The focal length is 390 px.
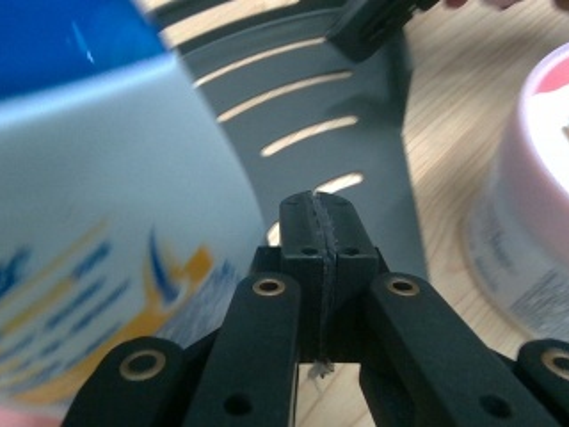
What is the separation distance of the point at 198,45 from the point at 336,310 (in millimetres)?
244

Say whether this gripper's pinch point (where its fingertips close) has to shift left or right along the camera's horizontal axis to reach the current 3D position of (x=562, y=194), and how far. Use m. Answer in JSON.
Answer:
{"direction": "right", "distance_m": 0.066}

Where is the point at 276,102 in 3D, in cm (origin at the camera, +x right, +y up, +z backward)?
(-0.5, 6.7, -23.2)

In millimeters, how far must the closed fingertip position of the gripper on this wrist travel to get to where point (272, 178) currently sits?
92

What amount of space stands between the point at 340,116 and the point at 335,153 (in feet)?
0.091

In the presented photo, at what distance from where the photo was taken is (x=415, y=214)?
0.180m

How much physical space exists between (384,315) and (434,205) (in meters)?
0.132

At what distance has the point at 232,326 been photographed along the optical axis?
0.061 meters

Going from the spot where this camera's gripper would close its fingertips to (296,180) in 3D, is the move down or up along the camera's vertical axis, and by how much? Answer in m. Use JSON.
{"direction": "up", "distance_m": 0.024}

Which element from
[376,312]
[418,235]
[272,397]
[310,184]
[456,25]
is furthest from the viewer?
[456,25]

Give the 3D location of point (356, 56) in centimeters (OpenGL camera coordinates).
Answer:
(3.8, 8.4, -20.6)

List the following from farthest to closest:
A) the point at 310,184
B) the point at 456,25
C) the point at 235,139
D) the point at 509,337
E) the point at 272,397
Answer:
1. the point at 456,25
2. the point at 235,139
3. the point at 310,184
4. the point at 509,337
5. the point at 272,397

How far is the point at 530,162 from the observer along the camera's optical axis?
11.1 centimetres

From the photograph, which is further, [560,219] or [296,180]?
[296,180]

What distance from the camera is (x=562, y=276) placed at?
115mm

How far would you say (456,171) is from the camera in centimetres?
19.3

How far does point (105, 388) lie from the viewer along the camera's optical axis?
5.0 cm

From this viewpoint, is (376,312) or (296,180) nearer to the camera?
(376,312)

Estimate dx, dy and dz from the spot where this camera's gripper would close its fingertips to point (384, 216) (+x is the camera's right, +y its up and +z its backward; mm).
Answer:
(39, 6, -68)

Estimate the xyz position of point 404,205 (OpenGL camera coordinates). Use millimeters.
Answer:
(57, 4, -184)

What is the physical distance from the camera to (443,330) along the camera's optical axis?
0.201 feet

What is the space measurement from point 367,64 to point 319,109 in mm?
47

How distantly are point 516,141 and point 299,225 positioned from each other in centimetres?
7.7

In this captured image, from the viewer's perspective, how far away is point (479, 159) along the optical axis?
196mm

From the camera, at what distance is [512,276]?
134mm

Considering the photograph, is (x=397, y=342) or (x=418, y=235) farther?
(x=418, y=235)

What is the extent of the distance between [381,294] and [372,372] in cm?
1.7
